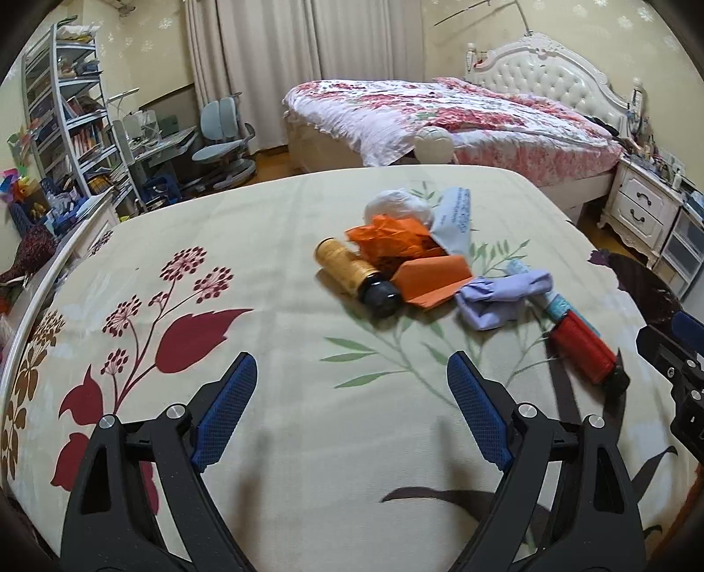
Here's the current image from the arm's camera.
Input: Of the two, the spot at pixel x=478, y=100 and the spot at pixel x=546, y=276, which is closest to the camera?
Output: spot at pixel x=546, y=276
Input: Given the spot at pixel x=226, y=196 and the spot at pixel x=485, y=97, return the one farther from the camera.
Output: spot at pixel x=485, y=97
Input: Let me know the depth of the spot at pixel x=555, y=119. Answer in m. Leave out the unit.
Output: 0.943
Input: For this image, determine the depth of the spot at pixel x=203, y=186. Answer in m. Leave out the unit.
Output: 2.016
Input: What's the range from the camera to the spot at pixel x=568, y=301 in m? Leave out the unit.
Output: 0.166
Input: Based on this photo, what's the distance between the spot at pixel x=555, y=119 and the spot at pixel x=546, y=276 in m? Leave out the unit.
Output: 1.509
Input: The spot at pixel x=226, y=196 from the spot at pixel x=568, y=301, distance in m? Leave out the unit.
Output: 0.423
